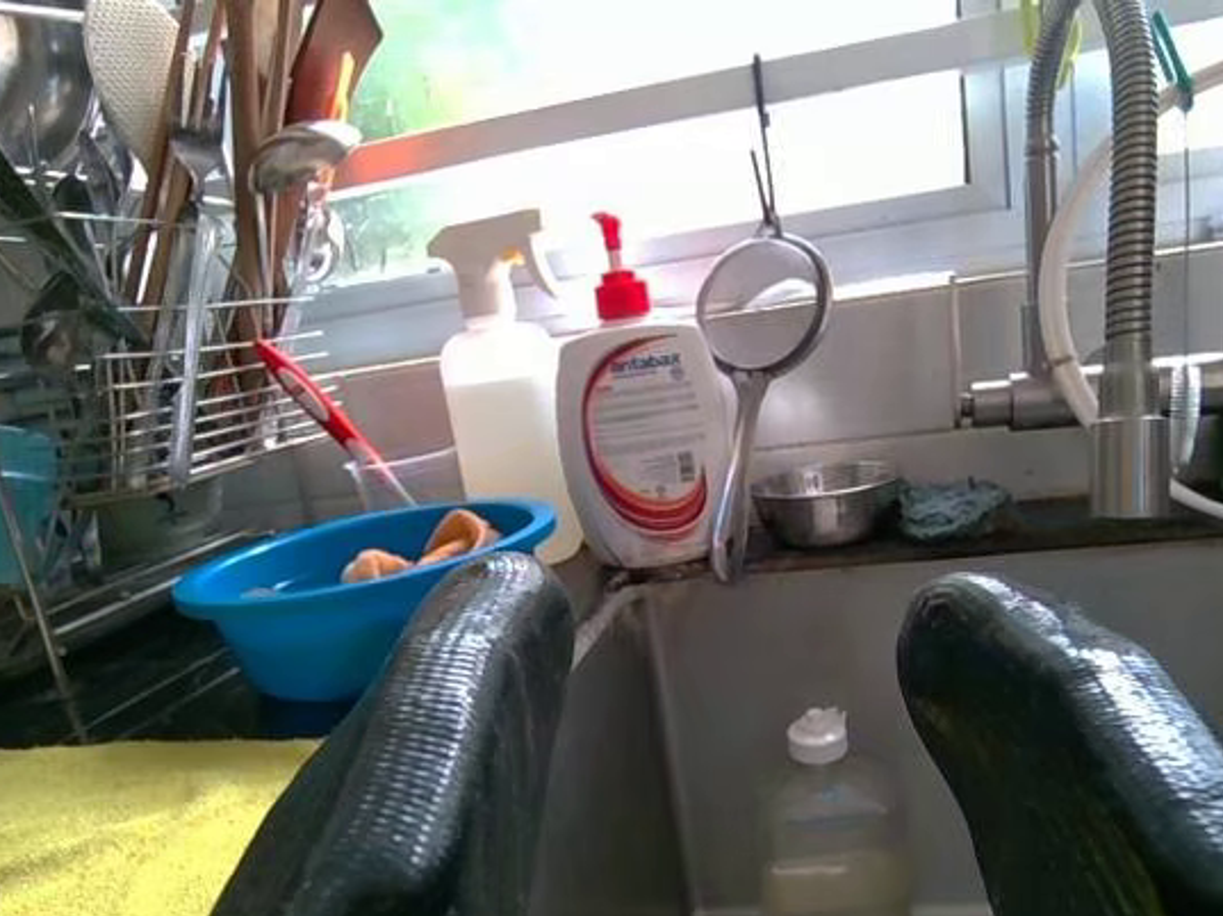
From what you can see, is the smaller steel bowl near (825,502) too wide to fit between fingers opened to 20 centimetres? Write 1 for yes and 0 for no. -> 0
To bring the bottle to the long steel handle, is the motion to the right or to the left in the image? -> right
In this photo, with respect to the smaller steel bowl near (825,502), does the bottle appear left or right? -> left
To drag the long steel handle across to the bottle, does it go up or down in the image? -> up
